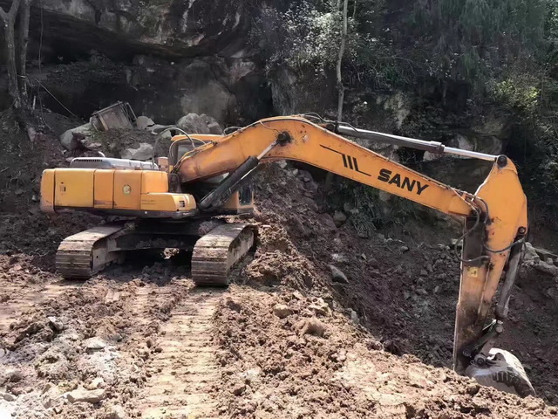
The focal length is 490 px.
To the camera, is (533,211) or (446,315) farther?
(533,211)

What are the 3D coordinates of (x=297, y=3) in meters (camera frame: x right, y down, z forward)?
(0.58, -6.36, 15.12)

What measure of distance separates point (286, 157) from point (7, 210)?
7.08 m

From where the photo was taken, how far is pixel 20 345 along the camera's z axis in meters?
4.22

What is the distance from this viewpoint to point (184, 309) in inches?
211

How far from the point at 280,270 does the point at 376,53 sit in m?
8.95

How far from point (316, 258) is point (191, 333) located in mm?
5212

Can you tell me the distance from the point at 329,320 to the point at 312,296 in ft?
4.69

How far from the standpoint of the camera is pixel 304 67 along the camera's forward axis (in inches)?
538

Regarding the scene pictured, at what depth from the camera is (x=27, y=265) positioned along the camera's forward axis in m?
7.49

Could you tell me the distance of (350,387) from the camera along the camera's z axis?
3568 mm

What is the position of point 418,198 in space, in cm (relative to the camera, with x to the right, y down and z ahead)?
(162, -13, 569)

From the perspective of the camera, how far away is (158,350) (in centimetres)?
425

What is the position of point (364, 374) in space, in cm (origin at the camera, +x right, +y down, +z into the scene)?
(68, 130, 384)

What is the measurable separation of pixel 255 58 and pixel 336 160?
10.6 meters

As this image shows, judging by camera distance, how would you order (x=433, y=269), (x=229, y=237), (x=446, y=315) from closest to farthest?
1. (x=229, y=237)
2. (x=446, y=315)
3. (x=433, y=269)

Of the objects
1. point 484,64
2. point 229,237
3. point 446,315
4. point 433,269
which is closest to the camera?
point 229,237

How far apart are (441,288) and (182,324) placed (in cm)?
682

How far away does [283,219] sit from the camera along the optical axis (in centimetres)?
1068

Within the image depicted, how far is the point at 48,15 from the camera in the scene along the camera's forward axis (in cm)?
1327

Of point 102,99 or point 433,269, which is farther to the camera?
point 102,99

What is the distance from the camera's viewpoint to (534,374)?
26.2 feet

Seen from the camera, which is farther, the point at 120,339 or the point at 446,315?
the point at 446,315
